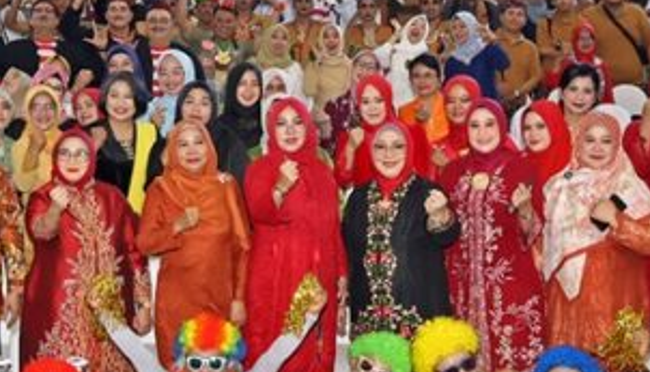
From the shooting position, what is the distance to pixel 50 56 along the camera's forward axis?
30.9ft

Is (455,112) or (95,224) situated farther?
(455,112)

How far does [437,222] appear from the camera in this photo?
641 centimetres

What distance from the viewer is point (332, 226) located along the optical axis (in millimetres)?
6612

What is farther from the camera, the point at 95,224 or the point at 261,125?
the point at 261,125

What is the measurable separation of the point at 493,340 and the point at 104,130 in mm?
1985

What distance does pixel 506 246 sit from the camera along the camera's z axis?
262 inches

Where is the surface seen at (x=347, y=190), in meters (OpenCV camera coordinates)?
(0.11, 0.02, 7.80)

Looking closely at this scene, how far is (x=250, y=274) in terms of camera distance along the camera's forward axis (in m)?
6.61

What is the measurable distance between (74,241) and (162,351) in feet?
1.97

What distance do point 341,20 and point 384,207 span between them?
934 cm

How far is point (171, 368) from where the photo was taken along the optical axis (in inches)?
248

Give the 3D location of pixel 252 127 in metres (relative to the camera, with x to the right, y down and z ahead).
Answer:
(-0.35, -0.28, 7.73)

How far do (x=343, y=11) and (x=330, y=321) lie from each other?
9.59m

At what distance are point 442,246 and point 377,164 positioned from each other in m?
0.42

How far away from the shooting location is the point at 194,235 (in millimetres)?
6483

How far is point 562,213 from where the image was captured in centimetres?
667

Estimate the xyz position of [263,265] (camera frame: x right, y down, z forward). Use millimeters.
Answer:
(-252, 326, 6581)

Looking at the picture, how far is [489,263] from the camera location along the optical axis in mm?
6660

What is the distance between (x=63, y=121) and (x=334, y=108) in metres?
2.28

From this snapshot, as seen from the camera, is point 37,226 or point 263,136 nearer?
point 37,226
